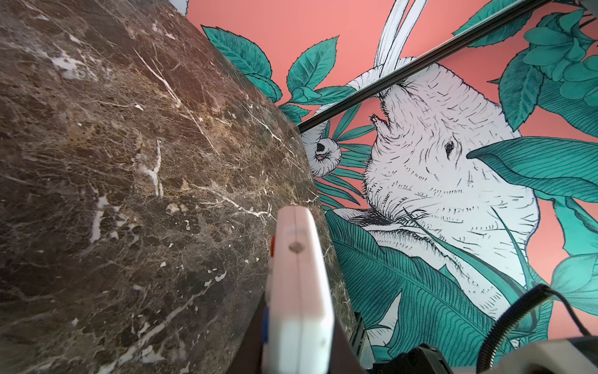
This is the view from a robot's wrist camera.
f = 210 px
How far from the camera would you say the point at (x=180, y=321) is? Reply in plain English.
=> Measured from the camera, the point at (x=180, y=321) is 211 millimeters away.
Distance to the point at (x=472, y=201) exceeds distance to the point at (x=303, y=21) by how much? Reply in plain English.
=> With the point at (x=303, y=21) set to zero depth, the point at (x=472, y=201) sits at 118 millimeters.
Which one is less deep in the scene, the point at (x=411, y=203) or the point at (x=313, y=240)? Reply in plain English.
=> Measured from the camera, the closer of the point at (x=411, y=203) and the point at (x=313, y=240) is the point at (x=313, y=240).
Say the depth of the point at (x=470, y=222). Reply in plain English.
=> By my estimate, the point at (x=470, y=222) is 658 millimeters from the camera.
dist the point at (x=180, y=321) to the point at (x=303, y=21)? Reply in plain English.
=> The 3D distance between the point at (x=180, y=321) and the point at (x=303, y=21) comes to 634 millimeters.
How much distance separates the camera from the point at (x=312, y=161)? Reply in plain English.
=> In camera coordinates, the point at (x=312, y=161) has a depth of 933 millimeters.
The point at (x=470, y=222) from the point at (x=312, y=161), distance? Reply in plain English.
=> Between the point at (x=470, y=222) and the point at (x=312, y=161), the distance is 581 millimeters.
